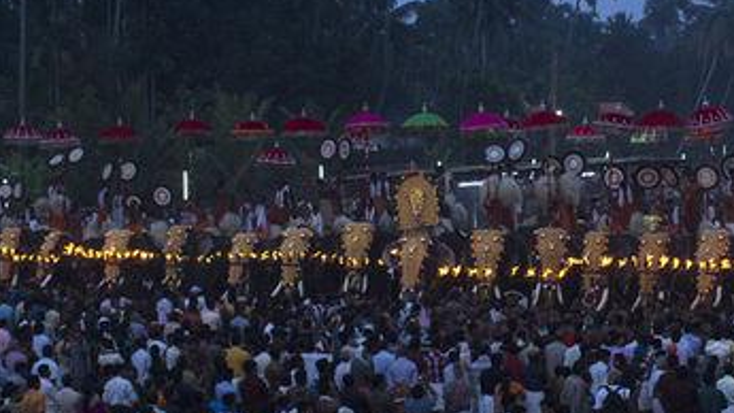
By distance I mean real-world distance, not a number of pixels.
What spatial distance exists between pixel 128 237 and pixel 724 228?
13.0m

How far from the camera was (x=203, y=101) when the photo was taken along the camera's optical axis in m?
64.0

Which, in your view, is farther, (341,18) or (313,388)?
(341,18)

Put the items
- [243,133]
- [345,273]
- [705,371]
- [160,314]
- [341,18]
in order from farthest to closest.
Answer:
[341,18] → [243,133] → [345,273] → [160,314] → [705,371]

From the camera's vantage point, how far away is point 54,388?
61.3 ft

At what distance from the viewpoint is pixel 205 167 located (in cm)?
5868

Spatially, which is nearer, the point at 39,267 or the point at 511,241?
the point at 511,241

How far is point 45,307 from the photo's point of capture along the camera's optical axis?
27.2 meters

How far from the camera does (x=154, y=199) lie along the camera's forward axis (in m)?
37.8

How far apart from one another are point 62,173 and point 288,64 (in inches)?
767

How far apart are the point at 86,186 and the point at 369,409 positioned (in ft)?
129

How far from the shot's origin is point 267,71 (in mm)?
65976

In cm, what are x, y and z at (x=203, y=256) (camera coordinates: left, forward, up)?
(334, 3411, -103)

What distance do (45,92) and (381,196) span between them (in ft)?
116

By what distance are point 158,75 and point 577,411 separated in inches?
2031

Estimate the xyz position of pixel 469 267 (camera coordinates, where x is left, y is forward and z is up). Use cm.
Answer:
(-189, 3025, -112)

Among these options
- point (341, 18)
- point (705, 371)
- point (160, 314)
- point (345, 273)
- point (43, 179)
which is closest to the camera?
point (705, 371)

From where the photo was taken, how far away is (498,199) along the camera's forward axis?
31.2 metres

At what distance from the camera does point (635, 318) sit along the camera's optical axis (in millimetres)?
26081

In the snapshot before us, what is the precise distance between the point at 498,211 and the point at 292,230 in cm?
425

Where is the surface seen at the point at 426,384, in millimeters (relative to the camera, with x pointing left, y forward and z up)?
(-658, 18079, -1963)

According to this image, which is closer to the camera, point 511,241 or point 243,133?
point 511,241
